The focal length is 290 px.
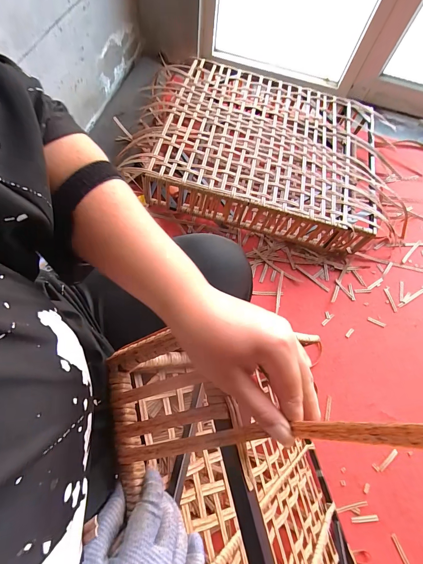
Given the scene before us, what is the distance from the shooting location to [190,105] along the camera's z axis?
0.966 meters

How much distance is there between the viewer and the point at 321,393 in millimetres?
810

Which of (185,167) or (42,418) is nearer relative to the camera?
(42,418)

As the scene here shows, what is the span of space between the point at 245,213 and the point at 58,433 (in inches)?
33.11

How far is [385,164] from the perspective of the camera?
3.531 feet

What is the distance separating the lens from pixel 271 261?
96.7 centimetres

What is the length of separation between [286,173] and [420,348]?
0.701 metres

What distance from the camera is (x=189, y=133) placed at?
92.7cm

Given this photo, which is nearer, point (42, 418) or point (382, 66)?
point (42, 418)

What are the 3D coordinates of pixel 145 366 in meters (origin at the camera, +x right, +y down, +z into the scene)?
(-0.080, 0.102, 0.346)

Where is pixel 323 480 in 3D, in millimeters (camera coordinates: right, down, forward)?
(278, 494, 711)

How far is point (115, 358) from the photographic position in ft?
0.993

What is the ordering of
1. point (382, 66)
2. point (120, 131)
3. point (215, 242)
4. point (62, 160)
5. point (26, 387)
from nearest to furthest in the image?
point (26, 387), point (62, 160), point (215, 242), point (120, 131), point (382, 66)

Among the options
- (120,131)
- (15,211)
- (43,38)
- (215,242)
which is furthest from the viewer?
(120,131)

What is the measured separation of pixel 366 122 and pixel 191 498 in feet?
4.512

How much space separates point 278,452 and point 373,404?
39.6 centimetres

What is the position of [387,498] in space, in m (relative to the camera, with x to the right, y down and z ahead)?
(0.446, 0.548, 0.725)

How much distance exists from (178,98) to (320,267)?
2.487 ft

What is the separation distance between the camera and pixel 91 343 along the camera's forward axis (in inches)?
12.07

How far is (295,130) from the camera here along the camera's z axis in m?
0.989

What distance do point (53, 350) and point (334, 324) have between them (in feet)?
2.893

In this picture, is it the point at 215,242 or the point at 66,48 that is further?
the point at 66,48

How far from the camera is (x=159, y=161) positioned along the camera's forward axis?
864 mm
